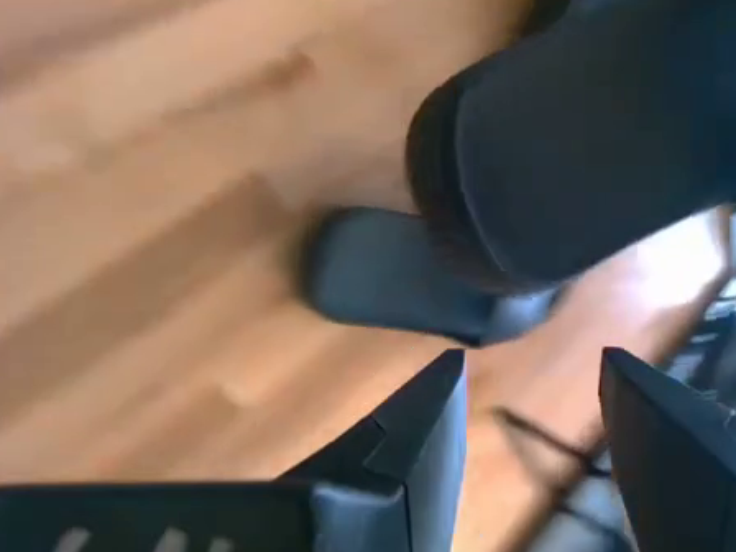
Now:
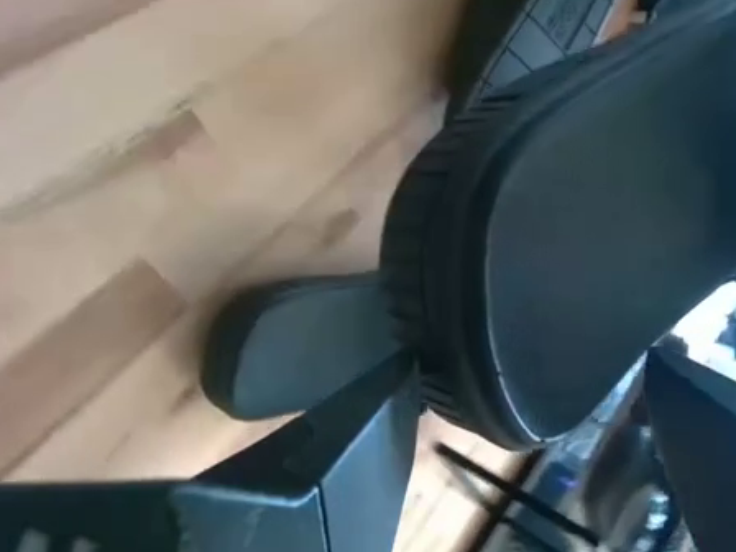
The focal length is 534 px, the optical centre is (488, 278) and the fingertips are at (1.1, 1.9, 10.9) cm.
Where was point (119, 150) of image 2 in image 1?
[249, 79]
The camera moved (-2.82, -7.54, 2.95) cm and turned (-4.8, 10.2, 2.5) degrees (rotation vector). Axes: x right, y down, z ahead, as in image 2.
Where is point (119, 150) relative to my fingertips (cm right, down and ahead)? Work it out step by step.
In image 1: (249, 79)
Lens distortion: small
Corrected for the turn = (249, 79) rotated by (4.8, -10.2, -2.5) degrees = (100, 16)
Disparity in y = 16 − 150 = -134 px
Pixels from centre = 16 − 278 = -262 px
Depth = (focal length × move down − pixels from centre × move ahead) ÷ disparity = (534 × (-7.54) − (-262) × 2.95) ÷ (-134) = (-4026.36 − (-772.9)) ÷ (-134) = -3253.46 ÷ (-134) = 24.3 cm
Right of the camera ≈ -17.1 cm
Down from the camera ≈ -5.9 cm
Offset = (right, down, depth) − fingertips = (-17.1, -5.9, 24.3) − (1.1, 1.9, 10.9) = (-18.2, -7.8, 13.4) cm
Is that point where the fingertips would close? no
